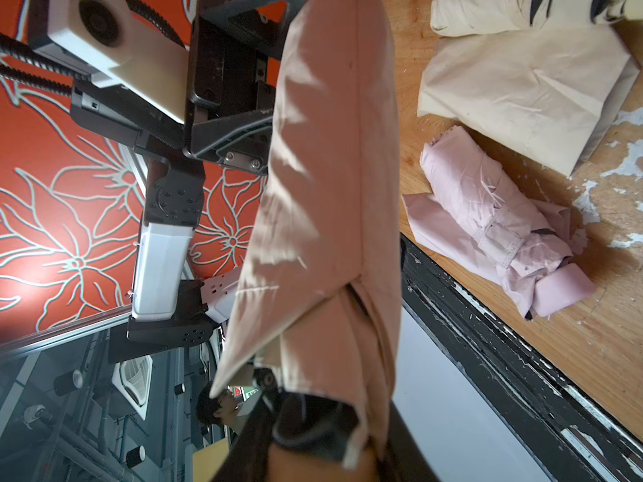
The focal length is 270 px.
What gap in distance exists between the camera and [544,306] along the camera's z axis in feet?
0.716

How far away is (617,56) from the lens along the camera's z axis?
0.160 meters

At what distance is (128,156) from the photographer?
570mm

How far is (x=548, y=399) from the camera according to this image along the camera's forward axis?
0.924ft

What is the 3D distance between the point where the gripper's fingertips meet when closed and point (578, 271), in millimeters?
220

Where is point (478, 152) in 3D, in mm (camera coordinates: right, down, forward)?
(153, -81, 259)

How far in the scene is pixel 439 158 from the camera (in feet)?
0.891

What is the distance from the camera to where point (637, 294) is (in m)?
0.193

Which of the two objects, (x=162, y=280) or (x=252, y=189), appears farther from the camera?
(x=252, y=189)

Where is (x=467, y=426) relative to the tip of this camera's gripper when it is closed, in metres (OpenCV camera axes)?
(0.224, 0.217, 0.323)

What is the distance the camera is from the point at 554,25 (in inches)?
6.58

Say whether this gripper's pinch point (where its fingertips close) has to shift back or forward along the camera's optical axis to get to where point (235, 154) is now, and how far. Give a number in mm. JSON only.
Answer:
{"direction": "forward", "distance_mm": 88}

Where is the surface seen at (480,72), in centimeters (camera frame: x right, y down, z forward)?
(13.8, -13.7, 23.1)

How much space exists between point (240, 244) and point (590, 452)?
76.1cm

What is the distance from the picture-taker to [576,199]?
0.212 m

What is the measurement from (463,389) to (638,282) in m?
0.277

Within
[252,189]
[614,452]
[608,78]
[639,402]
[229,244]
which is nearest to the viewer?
[608,78]

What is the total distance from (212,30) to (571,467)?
477 mm

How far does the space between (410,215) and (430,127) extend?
0.345 feet

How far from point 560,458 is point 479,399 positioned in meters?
0.097

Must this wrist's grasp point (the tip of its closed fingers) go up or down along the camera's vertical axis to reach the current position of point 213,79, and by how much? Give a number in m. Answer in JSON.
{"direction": "up", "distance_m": 0.147}

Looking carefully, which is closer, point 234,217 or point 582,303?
point 582,303

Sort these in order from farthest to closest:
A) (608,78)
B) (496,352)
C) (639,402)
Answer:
(496,352) > (639,402) > (608,78)

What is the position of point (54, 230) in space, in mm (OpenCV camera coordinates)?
(-591, -22, 604)

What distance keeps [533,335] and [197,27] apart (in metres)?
0.380

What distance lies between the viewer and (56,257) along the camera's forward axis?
633 mm

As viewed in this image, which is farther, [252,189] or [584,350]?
[252,189]
